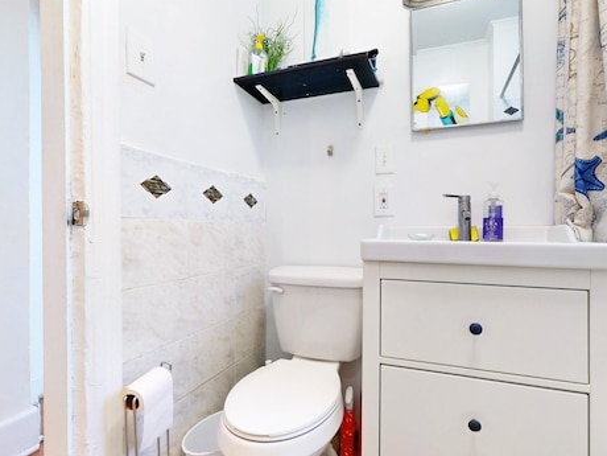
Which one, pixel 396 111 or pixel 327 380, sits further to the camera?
pixel 396 111

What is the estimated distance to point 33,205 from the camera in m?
1.59

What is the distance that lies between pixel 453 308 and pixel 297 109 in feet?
3.54

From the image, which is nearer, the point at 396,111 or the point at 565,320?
the point at 565,320

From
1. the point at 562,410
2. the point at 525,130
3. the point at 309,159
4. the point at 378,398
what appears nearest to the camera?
the point at 562,410

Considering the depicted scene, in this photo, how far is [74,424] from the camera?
2.68ft

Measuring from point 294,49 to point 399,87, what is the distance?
519mm

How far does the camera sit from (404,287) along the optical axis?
88cm

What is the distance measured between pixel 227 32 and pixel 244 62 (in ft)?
0.40

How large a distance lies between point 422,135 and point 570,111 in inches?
19.1

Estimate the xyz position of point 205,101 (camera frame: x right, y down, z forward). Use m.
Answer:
(-0.35, -0.46, 1.19)

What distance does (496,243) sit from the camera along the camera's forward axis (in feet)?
2.52

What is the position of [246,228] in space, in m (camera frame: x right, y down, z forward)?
(-0.23, 0.00, 1.37)

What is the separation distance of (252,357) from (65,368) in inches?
28.6

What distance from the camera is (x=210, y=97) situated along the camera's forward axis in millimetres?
1215

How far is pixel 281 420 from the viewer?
820 millimetres

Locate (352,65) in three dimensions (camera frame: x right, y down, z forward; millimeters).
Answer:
(188, -597, 1162)

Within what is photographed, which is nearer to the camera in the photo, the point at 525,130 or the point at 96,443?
the point at 96,443

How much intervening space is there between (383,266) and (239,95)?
0.94 meters

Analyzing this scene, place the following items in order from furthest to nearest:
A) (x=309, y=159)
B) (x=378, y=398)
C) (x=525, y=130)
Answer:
(x=309, y=159) → (x=525, y=130) → (x=378, y=398)

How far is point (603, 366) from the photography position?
0.68 m

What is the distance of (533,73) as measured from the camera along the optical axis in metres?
1.10

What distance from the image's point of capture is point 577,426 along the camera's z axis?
70 cm
